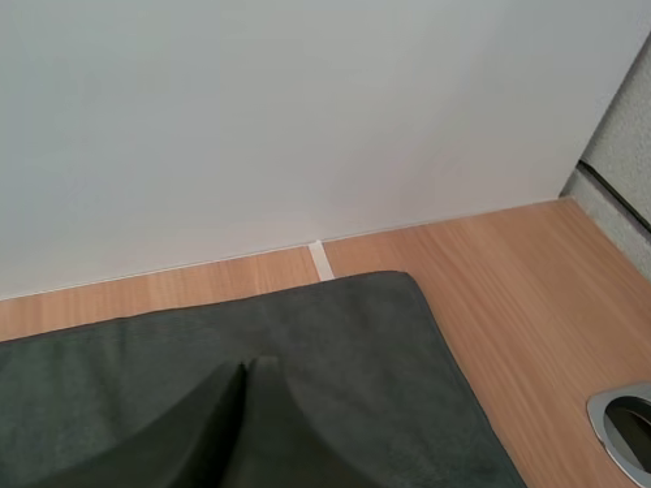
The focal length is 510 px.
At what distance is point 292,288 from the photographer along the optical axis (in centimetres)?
44.3

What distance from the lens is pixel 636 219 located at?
482 millimetres

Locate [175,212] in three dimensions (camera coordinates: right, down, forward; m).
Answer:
(-0.112, -0.023, 0.372)

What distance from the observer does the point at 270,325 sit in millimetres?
413

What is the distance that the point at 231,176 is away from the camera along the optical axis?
14.28 inches

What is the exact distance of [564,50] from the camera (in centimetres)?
38.1

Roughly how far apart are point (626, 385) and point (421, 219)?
0.214m

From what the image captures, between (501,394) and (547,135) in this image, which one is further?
(547,135)

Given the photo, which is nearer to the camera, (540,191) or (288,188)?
(288,188)

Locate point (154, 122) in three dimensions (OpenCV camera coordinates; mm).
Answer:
(-108, -76, 314)

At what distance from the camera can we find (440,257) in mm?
485

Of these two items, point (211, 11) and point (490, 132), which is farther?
point (490, 132)

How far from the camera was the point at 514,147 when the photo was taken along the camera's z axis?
1.457 ft

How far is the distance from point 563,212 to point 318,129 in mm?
323

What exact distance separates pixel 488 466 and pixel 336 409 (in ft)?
0.361

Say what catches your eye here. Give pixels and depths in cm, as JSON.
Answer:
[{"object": "white panel", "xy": [214, 83], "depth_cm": 30.6}, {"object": "towel", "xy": [83, 383], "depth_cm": 36.2}]

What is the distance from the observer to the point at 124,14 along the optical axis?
262mm

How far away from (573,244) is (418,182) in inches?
7.59
